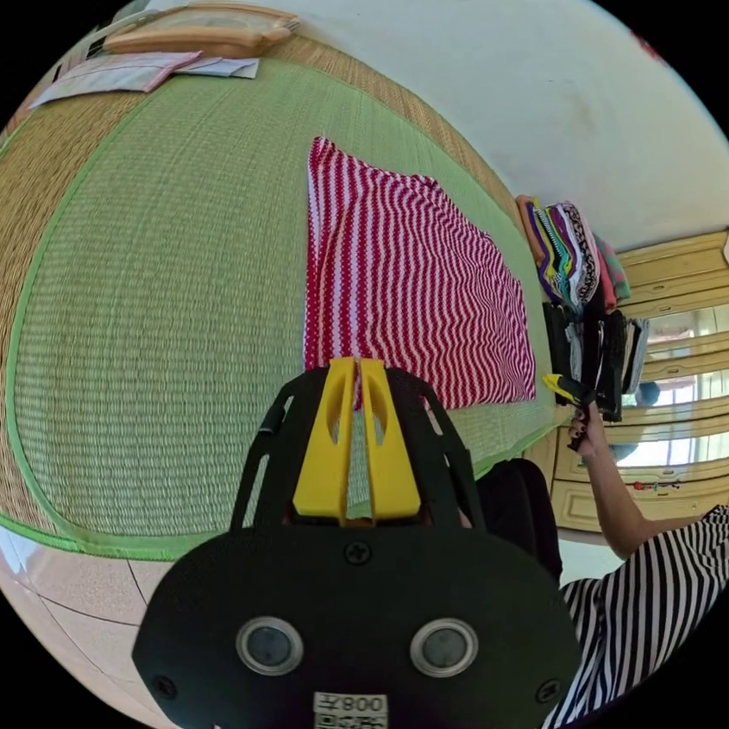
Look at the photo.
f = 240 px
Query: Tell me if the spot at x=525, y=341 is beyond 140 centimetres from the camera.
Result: No
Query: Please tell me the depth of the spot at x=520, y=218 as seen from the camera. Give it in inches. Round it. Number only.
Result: 36
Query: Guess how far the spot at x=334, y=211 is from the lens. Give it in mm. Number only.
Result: 252
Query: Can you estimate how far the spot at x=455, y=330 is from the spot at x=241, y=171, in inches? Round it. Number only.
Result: 14
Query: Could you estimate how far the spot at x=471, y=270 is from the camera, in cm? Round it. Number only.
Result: 42
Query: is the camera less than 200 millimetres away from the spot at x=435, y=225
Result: No
